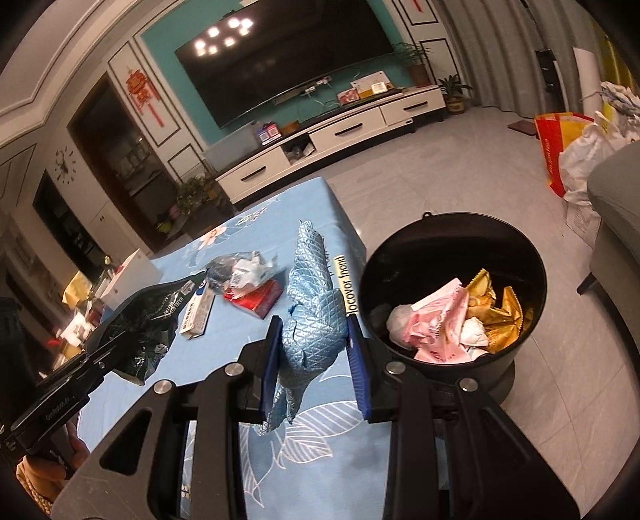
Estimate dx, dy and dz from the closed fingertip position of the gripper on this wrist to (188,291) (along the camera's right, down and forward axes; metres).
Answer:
(-0.111, -0.009, 0.060)

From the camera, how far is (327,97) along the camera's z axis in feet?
5.754

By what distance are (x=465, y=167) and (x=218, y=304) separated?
1.326 meters

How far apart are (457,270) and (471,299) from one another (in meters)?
0.050

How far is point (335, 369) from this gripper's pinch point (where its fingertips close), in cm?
12.3

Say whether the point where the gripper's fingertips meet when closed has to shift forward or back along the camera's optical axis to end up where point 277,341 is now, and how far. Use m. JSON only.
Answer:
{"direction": "back", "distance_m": 0.028}

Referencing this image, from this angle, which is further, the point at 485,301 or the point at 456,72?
the point at 456,72

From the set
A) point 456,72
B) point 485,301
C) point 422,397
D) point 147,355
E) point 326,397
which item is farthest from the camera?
point 456,72

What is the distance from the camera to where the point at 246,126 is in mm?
1674

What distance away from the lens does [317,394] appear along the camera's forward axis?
215 mm

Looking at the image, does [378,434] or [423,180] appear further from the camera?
[423,180]

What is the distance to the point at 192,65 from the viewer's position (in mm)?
1394

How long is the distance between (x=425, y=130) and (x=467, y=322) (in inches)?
75.66

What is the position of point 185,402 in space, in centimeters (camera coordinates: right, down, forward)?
(-4.4, 4.7, 6.3)

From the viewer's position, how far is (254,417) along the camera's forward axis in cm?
6.5

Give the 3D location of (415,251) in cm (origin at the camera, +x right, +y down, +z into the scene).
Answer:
(13.7, -1.1, 32.4)

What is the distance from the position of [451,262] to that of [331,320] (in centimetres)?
28.4

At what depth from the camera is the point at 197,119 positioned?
5.727 ft

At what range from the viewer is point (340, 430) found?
0.585 ft

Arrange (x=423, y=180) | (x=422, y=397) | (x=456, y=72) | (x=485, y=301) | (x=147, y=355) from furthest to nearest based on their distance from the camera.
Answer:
(x=456, y=72) → (x=423, y=180) → (x=485, y=301) → (x=147, y=355) → (x=422, y=397)

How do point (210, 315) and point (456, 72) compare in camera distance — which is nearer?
point (210, 315)

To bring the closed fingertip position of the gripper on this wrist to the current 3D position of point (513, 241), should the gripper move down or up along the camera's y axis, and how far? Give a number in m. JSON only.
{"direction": "up", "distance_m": 0.059}

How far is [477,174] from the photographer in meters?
1.007

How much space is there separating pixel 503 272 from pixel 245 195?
1.961 meters

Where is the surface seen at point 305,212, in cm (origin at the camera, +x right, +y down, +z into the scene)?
(-2.3, -9.6, 49.8)

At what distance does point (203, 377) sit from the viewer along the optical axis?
291 millimetres

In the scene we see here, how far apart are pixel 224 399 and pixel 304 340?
0.156ft
